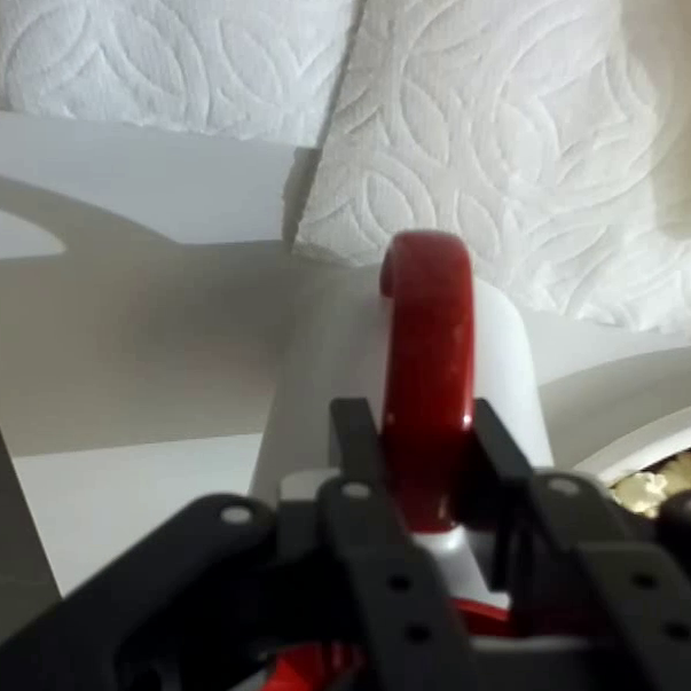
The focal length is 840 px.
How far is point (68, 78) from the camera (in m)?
0.21
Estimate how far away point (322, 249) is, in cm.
24.6
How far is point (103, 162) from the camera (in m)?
0.23
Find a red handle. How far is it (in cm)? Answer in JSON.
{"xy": [428, 264], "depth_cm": 16.7}
